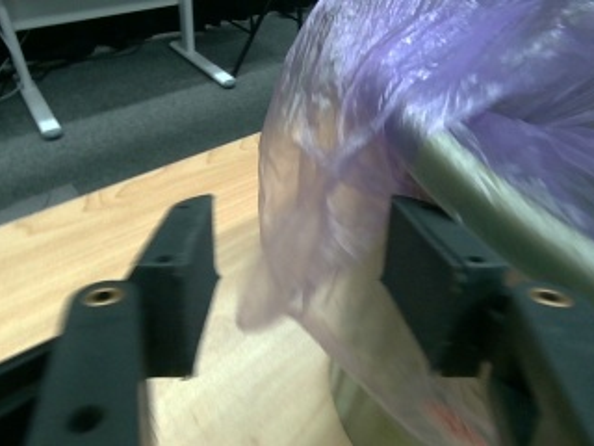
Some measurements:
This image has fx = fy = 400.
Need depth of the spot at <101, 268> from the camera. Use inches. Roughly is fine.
11 in
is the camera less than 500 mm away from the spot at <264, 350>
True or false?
true
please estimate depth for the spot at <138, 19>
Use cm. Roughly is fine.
195 cm
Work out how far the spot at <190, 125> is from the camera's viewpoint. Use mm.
1583 mm
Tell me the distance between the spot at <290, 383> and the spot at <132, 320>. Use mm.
203 mm
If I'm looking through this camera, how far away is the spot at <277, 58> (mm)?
2110 mm
